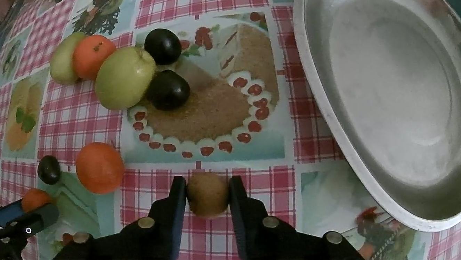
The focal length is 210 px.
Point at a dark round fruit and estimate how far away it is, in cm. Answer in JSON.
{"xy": [162, 43], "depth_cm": 14.3}
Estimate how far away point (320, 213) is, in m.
0.11
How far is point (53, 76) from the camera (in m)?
0.16
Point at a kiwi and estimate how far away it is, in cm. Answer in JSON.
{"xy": [208, 190], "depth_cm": 10.8}
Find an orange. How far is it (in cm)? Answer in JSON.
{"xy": [100, 167], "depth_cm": 12.5}
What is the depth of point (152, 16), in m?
0.18
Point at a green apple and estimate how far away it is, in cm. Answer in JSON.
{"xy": [125, 76], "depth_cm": 12.8}
